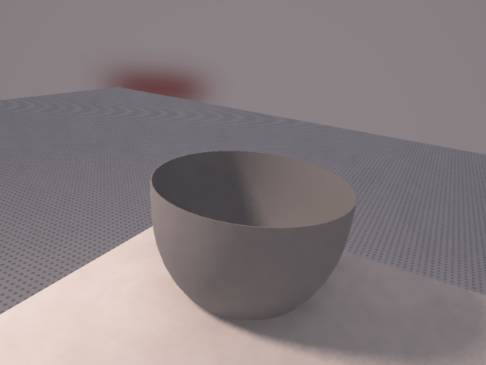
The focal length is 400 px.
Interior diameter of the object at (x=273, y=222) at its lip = 25.4 cm
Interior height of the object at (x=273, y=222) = 14.0 cm
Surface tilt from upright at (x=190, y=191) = 7°
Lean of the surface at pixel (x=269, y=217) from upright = 22°
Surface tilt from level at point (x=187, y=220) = 90°
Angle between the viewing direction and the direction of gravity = 69°
